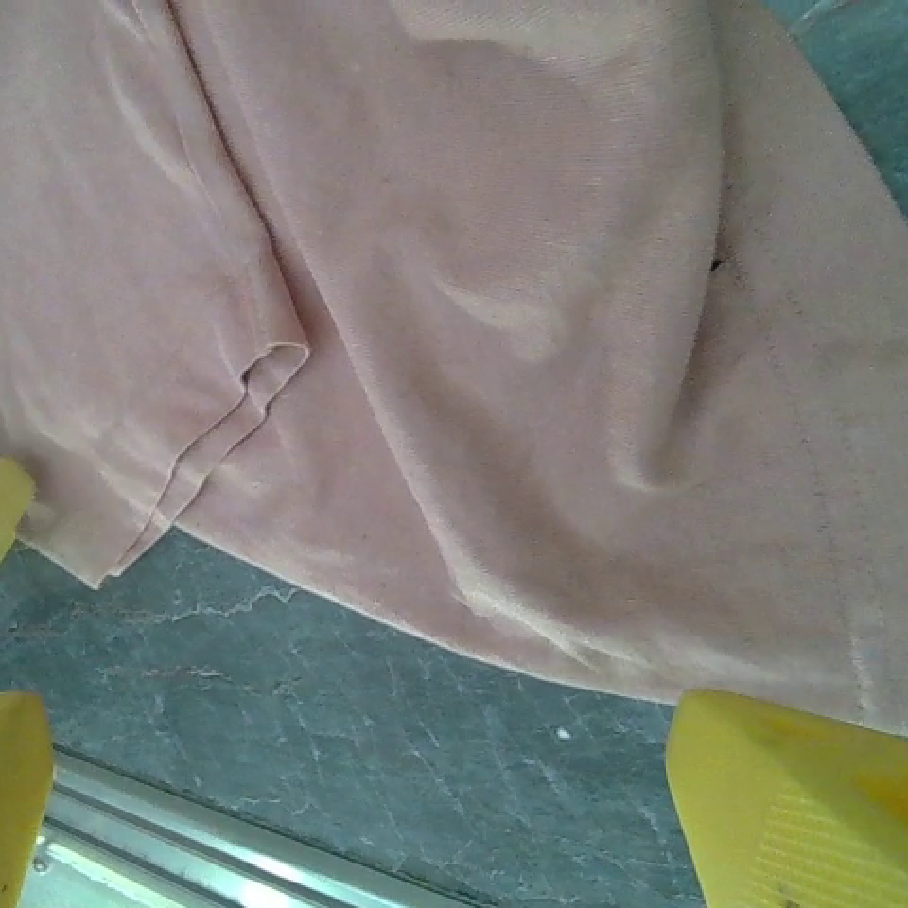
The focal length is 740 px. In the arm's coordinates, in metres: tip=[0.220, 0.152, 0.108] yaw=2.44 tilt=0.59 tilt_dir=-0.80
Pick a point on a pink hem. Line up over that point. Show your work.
Pink hem: pixel (496, 655)
Spot straight below the gripper: (584, 475)
Error right in the image ~ -0.017 m
Error up in the image ~ -0.055 m
Image right, in the arm's axes = (cos(yaw), sin(yaw)) = (cos(2.44), sin(2.44)) = (-0.764, 0.645)
Image up, in the arm's axes = (-sin(yaw), cos(yaw)) = (-0.645, -0.764)
Move = error right * image right + error up * image up = -0.017 * (-0.764, 0.645) + (-0.055) * (-0.645, -0.764) = (0.048, 0.031) m
Goal = tip + move = (0.220, 0.152) + (0.048, 0.031) = (0.268, 0.183) m
Distance to move = sqrt(0.048**2 + 0.031**2) = 0.057 m
Lined up before moving (within 0.02 m)? 0.057 >= 0.02, so no
